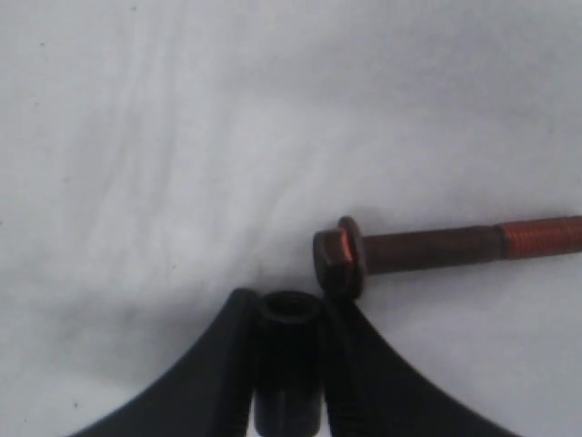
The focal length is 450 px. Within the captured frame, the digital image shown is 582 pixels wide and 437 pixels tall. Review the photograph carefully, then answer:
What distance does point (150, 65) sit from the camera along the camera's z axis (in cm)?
11.3

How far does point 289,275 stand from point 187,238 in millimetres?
30

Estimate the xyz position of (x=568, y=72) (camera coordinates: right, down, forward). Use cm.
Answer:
(7.4, -3.4, 12.0)

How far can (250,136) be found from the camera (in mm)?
118

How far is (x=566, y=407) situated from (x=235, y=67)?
14.5cm

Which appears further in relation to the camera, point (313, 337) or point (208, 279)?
point (208, 279)

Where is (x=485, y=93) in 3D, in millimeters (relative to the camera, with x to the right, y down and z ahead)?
(52, -28, 120)

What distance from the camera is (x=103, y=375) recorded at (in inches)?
5.08

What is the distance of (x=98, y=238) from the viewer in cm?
12.1

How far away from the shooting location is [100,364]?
0.128m

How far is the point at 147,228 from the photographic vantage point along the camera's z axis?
121 millimetres

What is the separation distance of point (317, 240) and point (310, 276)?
15mm

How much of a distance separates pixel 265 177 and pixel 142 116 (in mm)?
35

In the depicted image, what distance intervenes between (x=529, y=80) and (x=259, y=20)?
0.241 feet

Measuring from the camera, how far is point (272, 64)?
115 millimetres

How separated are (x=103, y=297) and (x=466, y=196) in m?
0.105

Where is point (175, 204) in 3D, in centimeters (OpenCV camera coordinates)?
(-3.2, 0.2, 12.1)

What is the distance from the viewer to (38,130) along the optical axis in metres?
0.114

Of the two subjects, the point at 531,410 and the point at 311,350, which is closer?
the point at 311,350

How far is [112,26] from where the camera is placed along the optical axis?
0.111 metres
